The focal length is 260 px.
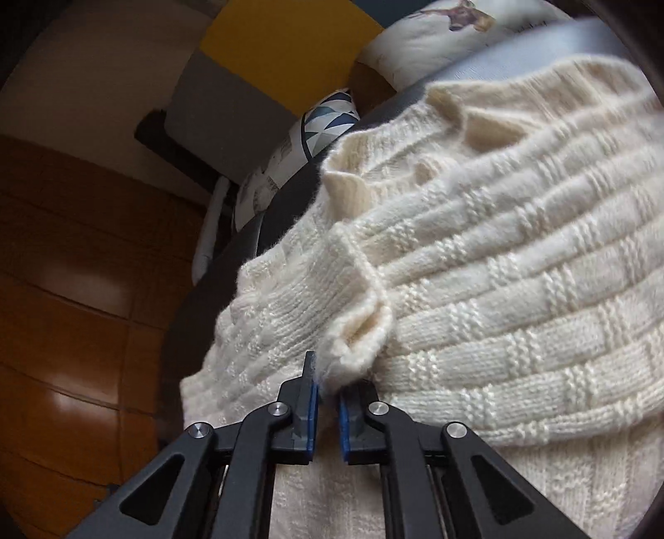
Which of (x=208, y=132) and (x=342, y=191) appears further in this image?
(x=208, y=132)

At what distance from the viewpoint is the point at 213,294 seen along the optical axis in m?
0.417

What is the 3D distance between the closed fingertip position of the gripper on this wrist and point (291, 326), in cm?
3.2

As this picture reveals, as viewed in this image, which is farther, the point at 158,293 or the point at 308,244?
the point at 158,293

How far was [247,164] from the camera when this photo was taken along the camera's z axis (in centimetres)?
80.6

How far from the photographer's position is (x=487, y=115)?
0.085m

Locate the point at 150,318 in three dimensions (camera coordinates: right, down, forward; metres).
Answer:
(-0.804, 0.132, 0.958)

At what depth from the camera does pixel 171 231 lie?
117.3 cm

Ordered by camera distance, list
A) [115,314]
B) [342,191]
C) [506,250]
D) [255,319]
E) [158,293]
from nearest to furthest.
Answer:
[506,250] < [342,191] < [255,319] < [115,314] < [158,293]

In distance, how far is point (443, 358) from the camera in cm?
8.6

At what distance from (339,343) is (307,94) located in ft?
2.466

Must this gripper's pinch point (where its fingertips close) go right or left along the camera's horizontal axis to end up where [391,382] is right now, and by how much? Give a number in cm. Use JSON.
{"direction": "right", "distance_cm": 2.6}

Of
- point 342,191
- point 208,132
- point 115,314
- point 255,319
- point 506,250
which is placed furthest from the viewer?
point 115,314

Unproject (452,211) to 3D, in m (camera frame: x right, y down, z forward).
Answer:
(0.052, -0.032, 0.093)

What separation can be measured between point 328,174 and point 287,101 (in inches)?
26.63

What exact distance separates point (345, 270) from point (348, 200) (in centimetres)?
4.5

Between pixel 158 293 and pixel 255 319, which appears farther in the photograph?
pixel 158 293

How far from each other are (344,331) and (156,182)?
1.523 m

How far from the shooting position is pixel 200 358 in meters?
0.401

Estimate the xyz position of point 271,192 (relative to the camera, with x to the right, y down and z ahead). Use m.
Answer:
(-0.133, -0.235, 0.580)

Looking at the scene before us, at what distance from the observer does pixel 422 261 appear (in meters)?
0.101

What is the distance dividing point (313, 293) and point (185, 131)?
3.096 ft

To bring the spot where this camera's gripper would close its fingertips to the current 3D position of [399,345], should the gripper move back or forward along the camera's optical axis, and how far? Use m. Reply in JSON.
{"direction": "back", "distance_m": 0.029}

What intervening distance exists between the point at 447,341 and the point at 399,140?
0.133 metres

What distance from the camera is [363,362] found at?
9.0 centimetres

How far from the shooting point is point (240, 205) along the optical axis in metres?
0.691

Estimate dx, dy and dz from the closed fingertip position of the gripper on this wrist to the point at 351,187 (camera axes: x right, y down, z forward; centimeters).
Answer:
(1.3, -9.4, 0.7)
